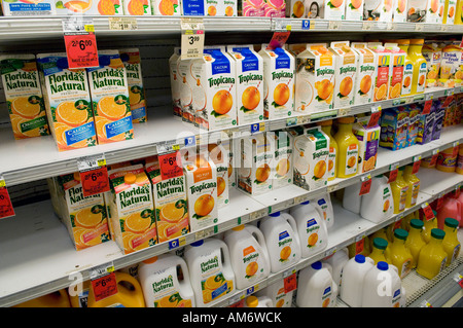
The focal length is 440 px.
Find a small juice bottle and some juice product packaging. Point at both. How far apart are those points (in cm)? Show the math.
Small juice bottle: at (347, 148), depth ≈ 163.5 cm
Juice product packaging: at (67, 102), depth ≈ 112.0 cm
Difference across the image ≈ 85.6 cm
Depth difference = 163.5 - 112.0 = 51.5 cm
Distance = √(difference across the image² + depth difference²) = √(85.6² + 51.5²) = 99.9 cm
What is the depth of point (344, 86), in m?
1.54
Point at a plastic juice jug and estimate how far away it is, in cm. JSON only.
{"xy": [209, 270], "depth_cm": 139.4}
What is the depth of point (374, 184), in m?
1.86
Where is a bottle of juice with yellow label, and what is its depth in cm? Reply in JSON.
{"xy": [331, 149], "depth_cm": 159.4}
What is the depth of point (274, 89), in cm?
139.2
